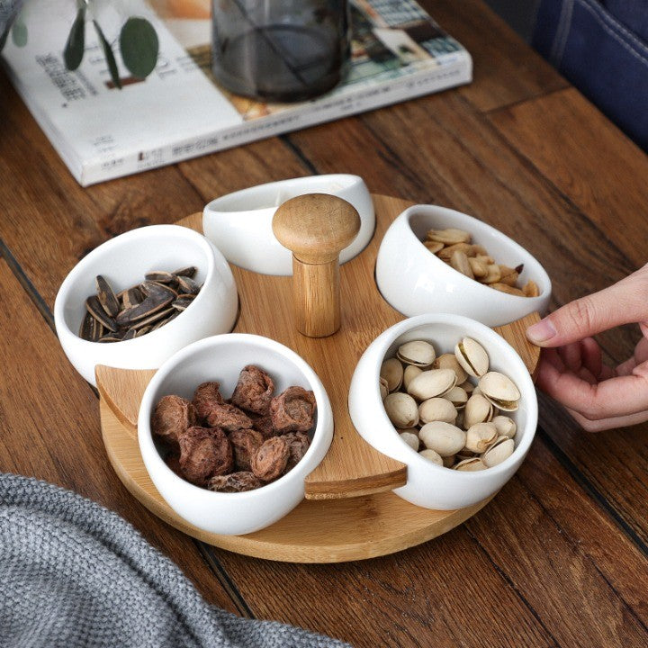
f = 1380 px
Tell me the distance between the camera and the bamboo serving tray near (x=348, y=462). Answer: 0.738 meters.
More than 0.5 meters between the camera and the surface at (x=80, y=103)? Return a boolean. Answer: True
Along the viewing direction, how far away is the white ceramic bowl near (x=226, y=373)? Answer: 0.785 meters.
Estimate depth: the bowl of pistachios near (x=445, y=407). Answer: 0.758 meters.
